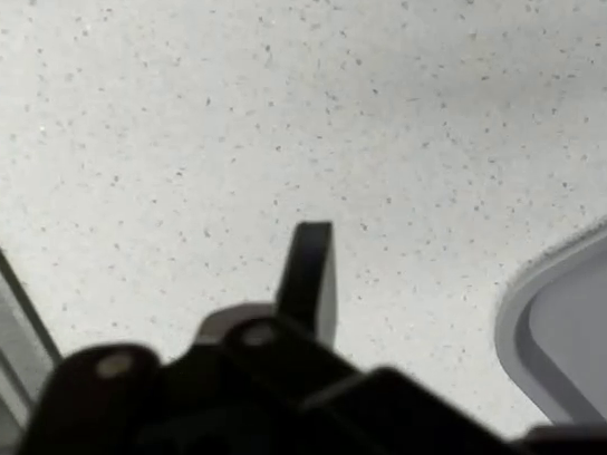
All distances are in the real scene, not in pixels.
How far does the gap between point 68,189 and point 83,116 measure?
1.69 inches

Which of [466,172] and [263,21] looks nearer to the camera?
[263,21]

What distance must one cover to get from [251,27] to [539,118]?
0.454 feet

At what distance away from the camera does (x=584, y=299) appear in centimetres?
42.6

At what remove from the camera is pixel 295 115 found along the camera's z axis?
1.253ft

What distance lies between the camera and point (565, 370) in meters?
0.46

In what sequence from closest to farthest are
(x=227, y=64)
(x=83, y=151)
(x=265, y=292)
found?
(x=227, y=64), (x=83, y=151), (x=265, y=292)

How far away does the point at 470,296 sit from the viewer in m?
0.43

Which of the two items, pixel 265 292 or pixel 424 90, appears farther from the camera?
pixel 265 292

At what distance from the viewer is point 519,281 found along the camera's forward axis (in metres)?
0.42

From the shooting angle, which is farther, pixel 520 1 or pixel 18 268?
pixel 18 268

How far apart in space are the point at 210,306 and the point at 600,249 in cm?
20.8

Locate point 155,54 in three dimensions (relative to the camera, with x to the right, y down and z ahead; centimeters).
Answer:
(-6.5, -7.8, 37.1)

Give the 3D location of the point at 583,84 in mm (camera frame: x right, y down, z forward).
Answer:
(127, -65, 359)

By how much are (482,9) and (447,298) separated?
16.1 centimetres

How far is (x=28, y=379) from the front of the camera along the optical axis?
0.49 metres

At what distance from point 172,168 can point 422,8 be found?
5.69 inches

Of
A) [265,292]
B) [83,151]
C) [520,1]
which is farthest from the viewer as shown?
[265,292]

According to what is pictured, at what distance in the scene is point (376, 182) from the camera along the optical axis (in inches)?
15.69

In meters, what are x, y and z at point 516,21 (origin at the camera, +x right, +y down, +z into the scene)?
(0.093, -0.090, 0.345)

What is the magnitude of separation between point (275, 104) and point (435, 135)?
0.08 m

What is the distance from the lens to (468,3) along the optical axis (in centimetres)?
34.2

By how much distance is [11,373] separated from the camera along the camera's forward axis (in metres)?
0.49
